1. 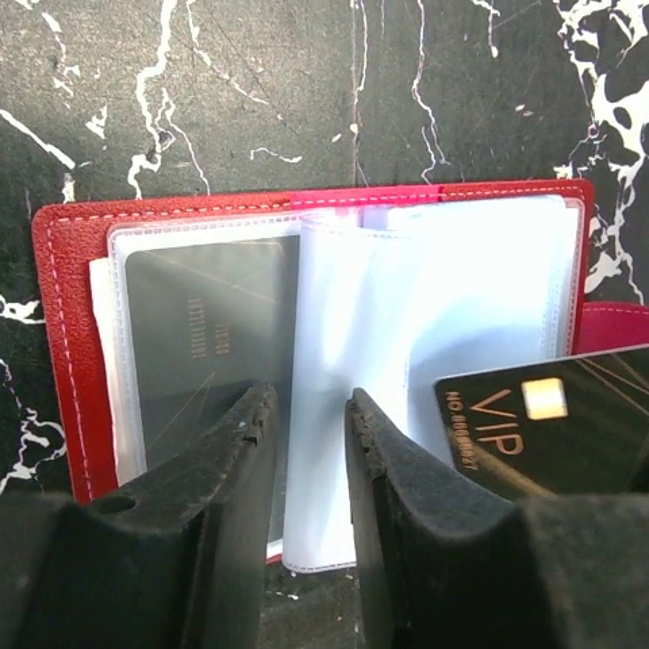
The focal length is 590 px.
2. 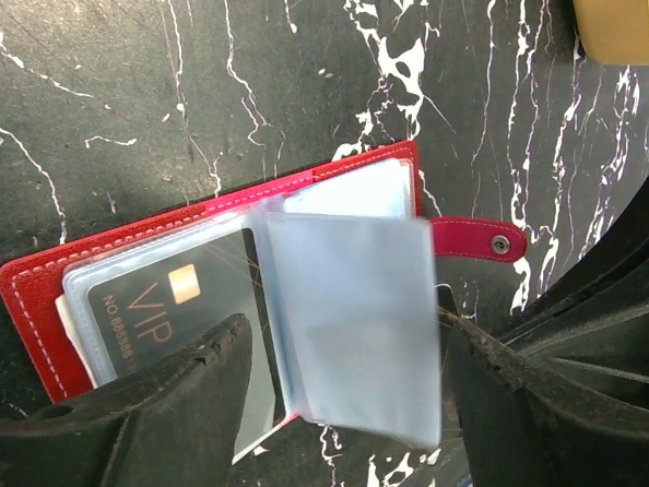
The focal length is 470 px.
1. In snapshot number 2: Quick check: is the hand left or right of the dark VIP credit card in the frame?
right
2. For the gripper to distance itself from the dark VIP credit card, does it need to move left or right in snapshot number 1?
left
